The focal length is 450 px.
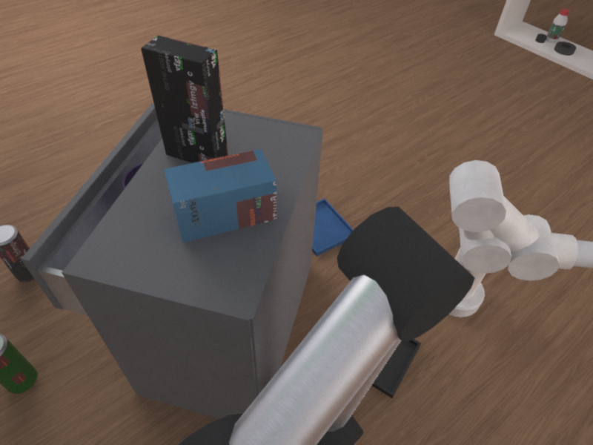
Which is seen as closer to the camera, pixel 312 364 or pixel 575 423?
pixel 312 364

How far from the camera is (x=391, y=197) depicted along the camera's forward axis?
46.37 inches

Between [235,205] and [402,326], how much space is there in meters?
0.251

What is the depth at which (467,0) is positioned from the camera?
2.011 metres

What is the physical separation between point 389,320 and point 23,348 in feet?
2.544

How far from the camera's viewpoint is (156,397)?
2.636 feet

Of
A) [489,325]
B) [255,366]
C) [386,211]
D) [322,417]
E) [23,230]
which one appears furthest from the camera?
[23,230]

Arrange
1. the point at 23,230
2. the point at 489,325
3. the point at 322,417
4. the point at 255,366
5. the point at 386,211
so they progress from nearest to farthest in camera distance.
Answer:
1. the point at 322,417
2. the point at 386,211
3. the point at 255,366
4. the point at 489,325
5. the point at 23,230

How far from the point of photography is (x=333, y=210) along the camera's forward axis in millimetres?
1127

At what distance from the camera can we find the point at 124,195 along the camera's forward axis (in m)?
0.626

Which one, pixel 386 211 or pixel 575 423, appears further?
pixel 575 423

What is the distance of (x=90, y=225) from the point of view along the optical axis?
2.142 ft

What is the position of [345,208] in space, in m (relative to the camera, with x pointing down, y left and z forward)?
(-0.035, -0.124, 1.147)

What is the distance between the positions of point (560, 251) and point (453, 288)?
1.627 feet

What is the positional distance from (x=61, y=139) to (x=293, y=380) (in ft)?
3.814

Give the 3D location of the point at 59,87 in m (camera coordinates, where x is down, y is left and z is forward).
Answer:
(-0.436, 0.763, 1.465)

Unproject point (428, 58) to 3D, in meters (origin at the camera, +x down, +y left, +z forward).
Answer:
(-0.596, -0.480, 1.658)

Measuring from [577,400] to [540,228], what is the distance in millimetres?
329

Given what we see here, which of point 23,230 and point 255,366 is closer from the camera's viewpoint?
point 255,366

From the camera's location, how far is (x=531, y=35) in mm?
1772

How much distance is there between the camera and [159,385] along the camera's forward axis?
0.750m

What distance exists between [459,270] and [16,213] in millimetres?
1075

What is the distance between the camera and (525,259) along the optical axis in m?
0.797
